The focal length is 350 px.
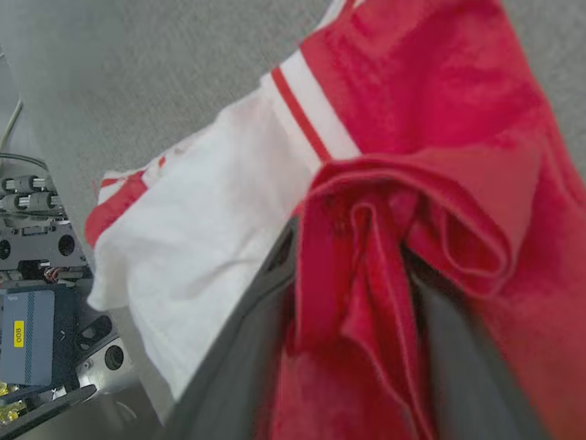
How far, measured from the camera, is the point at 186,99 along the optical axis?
14.1 centimetres

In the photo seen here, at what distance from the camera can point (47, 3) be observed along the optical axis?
0.174 meters

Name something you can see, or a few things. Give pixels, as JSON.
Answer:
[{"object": "soft red t-shirt", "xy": [462, 82]}]

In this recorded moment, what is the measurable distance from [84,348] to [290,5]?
439 mm

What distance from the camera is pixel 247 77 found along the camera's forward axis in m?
0.130

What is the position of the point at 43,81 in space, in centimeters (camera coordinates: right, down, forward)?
(-11.8, -6.6, 17.5)

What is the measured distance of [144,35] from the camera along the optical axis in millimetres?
149

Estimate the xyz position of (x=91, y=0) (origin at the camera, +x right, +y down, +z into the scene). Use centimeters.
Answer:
(-9.1, -9.9, 16.1)

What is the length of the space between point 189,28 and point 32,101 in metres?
0.097

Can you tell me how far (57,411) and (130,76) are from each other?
326 millimetres

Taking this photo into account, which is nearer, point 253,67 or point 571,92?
point 571,92

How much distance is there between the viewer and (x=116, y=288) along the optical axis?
0.168 m

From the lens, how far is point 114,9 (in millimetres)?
155

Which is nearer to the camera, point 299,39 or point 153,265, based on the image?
point 299,39

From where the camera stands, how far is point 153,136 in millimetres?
149

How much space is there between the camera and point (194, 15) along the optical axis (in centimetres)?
13.8

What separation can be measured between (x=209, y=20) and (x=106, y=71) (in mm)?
55
